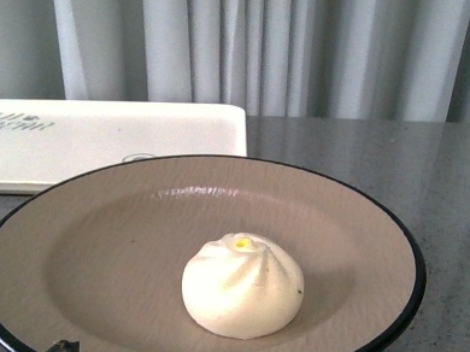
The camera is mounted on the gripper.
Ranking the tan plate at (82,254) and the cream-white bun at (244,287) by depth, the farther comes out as the tan plate.
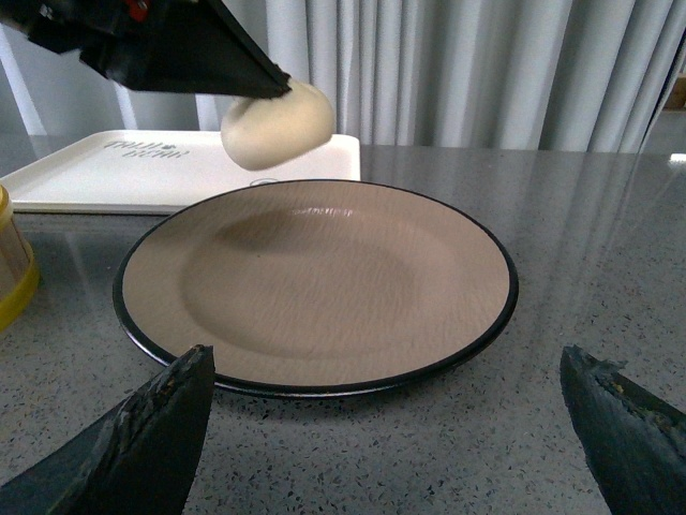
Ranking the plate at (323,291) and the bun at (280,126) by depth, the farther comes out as the plate.
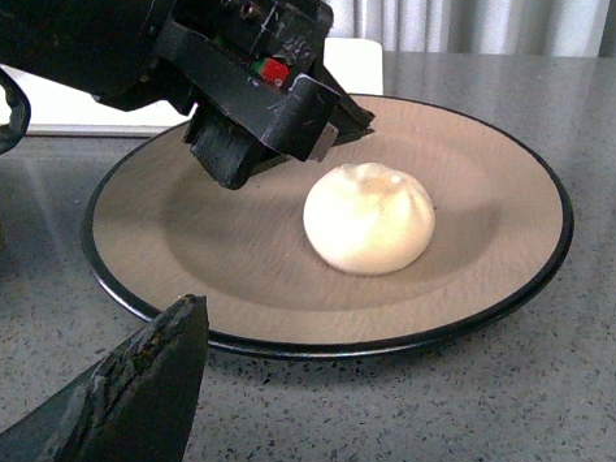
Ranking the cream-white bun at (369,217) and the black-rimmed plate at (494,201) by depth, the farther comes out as the black-rimmed plate.
